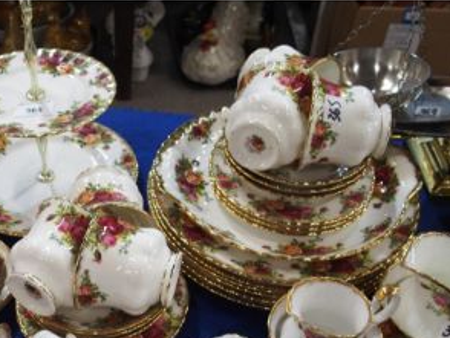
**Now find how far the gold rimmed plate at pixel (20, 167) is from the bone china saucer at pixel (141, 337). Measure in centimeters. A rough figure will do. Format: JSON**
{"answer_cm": 29}

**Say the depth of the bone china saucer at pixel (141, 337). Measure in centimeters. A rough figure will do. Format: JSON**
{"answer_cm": 101}

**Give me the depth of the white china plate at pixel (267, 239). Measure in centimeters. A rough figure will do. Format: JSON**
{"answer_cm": 105}

